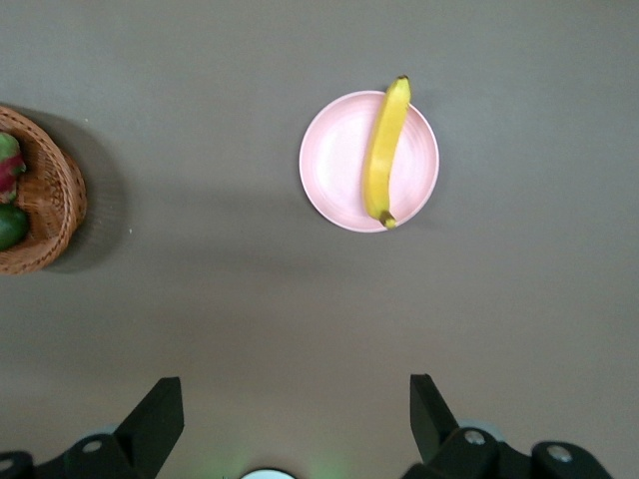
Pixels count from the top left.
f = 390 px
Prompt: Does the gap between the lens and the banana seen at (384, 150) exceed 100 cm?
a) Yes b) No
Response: b

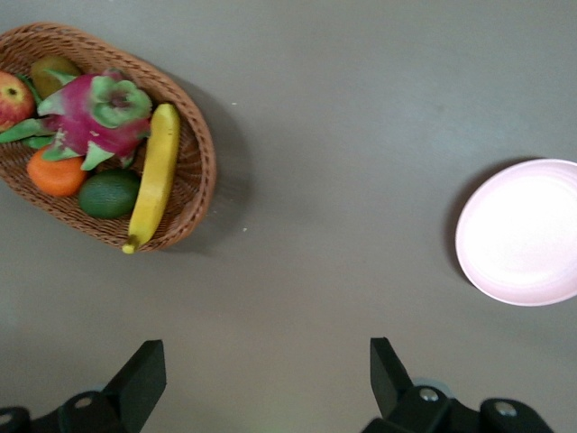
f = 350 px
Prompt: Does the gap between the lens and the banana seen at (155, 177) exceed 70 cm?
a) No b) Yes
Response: a

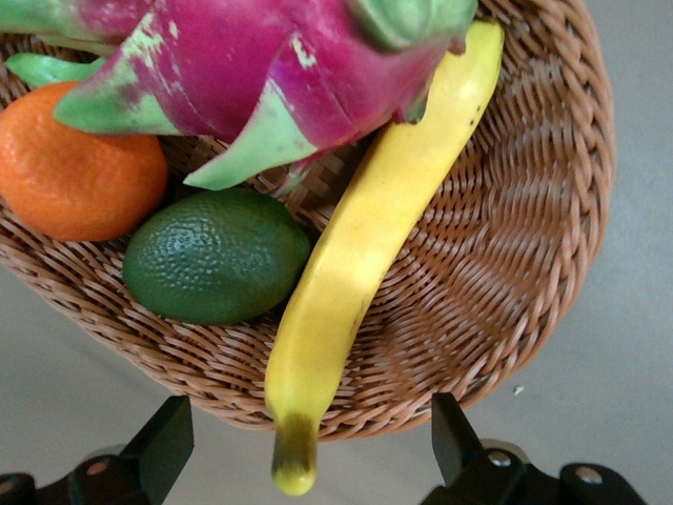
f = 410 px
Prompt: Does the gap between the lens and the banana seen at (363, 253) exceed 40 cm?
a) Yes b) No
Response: b

